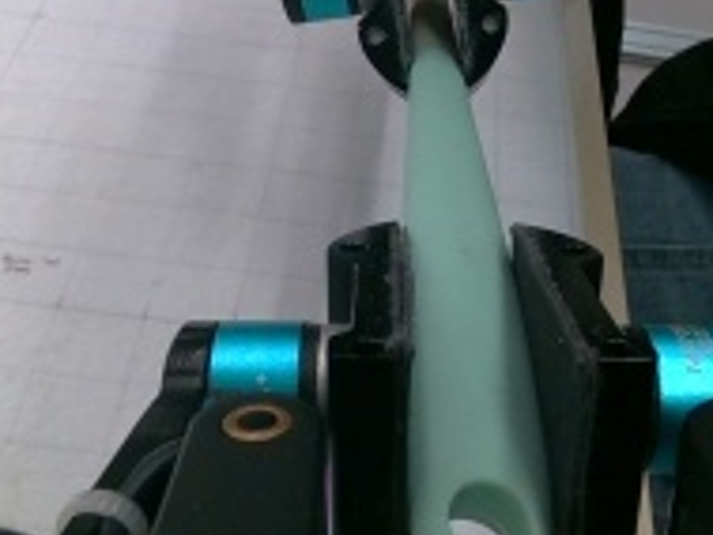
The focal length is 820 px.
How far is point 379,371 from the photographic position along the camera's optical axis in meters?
0.08

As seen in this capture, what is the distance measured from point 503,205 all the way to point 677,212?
137 mm

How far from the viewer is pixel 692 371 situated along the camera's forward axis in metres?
0.08

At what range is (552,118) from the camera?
0.28 m

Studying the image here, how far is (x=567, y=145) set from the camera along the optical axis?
0.28 metres

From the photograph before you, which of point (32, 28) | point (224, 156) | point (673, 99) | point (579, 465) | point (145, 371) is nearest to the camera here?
point (579, 465)

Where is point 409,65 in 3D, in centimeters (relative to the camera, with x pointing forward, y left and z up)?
(15.6, -1.0, 3.9)

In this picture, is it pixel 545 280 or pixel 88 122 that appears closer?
pixel 545 280

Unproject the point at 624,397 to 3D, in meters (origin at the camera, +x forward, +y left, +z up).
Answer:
(0.075, -0.025, -0.012)

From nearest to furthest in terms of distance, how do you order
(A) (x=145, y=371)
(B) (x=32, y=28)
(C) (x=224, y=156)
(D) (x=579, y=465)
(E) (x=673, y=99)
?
(D) (x=579, y=465) < (A) (x=145, y=371) < (C) (x=224, y=156) < (B) (x=32, y=28) < (E) (x=673, y=99)

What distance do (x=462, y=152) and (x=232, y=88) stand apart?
172 mm

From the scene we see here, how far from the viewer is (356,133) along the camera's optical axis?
271mm

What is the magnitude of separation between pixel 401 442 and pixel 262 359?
16mm

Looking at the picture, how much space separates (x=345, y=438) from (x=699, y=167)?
34.1 centimetres

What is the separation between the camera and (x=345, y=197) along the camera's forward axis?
25.4cm

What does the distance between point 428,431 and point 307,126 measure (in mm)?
199

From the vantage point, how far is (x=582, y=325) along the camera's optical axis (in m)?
0.08

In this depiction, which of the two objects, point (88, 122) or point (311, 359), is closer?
point (311, 359)

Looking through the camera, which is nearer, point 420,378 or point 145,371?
point 420,378

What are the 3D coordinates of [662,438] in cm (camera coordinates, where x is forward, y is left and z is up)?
(7.8, -2.9, -1.6)

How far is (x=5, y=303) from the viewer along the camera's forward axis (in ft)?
0.73

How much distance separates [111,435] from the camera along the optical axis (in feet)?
0.67
